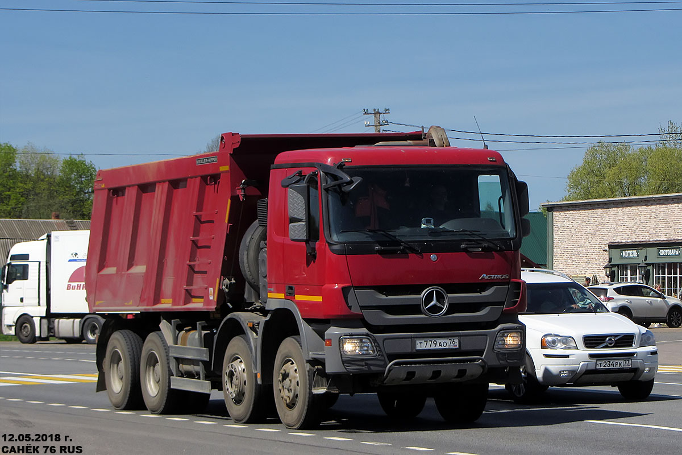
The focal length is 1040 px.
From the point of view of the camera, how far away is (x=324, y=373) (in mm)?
10477

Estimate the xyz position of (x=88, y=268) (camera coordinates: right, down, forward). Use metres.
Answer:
(-3.87, 0.62, 15.89)

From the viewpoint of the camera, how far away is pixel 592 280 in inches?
1944

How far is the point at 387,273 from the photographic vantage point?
1013 centimetres

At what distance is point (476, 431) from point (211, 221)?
4110 mm

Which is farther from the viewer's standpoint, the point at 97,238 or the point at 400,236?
the point at 97,238

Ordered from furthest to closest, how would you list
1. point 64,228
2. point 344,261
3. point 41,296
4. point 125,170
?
point 64,228 > point 41,296 > point 125,170 > point 344,261

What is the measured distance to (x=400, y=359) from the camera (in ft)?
33.6

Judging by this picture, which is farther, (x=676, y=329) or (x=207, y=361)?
(x=676, y=329)

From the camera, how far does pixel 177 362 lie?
44.5ft

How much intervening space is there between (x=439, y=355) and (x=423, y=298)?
61 cm

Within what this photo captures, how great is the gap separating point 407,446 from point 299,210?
8.37 ft

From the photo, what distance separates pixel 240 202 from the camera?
12117 millimetres

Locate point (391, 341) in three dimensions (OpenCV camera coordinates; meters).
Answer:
(0.49, 1.12, 10.17)

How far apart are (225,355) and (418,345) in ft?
9.46

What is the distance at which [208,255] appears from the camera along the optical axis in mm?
12641

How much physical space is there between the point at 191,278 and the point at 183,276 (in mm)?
203

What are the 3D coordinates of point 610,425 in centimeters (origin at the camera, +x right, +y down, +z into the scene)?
(294, 216, 1130)

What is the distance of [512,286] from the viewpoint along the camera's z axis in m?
10.7

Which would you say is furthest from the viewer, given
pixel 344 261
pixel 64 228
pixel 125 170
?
pixel 64 228

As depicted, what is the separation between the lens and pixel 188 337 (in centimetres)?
1327

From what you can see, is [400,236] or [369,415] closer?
[400,236]

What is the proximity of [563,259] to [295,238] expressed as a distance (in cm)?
4296
